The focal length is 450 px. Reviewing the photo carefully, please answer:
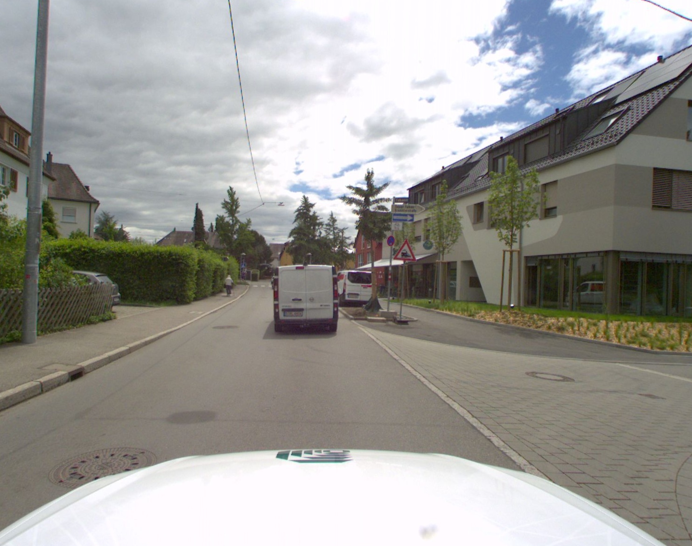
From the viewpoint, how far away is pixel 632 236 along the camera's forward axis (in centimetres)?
1956

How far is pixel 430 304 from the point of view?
940 inches

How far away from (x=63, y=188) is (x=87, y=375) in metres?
41.0

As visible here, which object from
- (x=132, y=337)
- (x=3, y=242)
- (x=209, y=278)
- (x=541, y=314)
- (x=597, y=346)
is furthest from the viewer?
(x=209, y=278)

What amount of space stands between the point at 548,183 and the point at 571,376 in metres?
17.1

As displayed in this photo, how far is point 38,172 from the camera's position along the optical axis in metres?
8.74

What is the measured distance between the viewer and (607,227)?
64.7 ft

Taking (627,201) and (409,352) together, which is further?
(627,201)

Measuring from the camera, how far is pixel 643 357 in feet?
40.6

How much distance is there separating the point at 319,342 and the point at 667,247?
1673 centimetres

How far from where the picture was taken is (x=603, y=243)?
65.3 ft

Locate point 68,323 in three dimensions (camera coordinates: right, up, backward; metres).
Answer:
(-7.09, -1.26, -10.90)

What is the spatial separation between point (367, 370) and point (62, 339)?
6822mm

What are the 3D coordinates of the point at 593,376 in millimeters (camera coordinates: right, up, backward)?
(4560, -1907, -8873)

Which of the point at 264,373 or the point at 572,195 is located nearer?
the point at 264,373

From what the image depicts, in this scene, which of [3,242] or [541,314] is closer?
[3,242]

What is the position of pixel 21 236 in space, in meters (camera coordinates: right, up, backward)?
(-6.29, 0.70, -8.20)

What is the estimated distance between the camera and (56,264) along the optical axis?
11646 millimetres

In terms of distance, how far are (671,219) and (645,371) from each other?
13.0m

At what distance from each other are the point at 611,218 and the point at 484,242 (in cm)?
918

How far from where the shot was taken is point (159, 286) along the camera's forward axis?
805 inches

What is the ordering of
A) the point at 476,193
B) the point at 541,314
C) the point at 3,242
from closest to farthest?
the point at 3,242 < the point at 541,314 < the point at 476,193

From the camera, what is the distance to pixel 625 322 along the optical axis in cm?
1551
